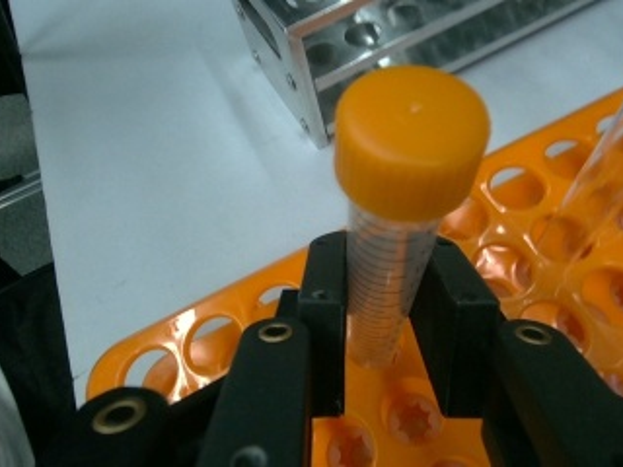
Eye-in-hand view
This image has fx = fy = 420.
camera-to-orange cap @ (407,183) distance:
4.8 centimeters
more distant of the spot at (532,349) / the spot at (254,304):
the spot at (254,304)
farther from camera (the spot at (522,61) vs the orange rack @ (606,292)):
the spot at (522,61)
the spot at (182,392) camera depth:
12.2 centimeters
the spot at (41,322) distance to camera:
33.8 centimeters
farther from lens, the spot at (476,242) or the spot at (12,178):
the spot at (12,178)
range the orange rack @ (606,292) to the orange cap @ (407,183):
10.6 centimeters
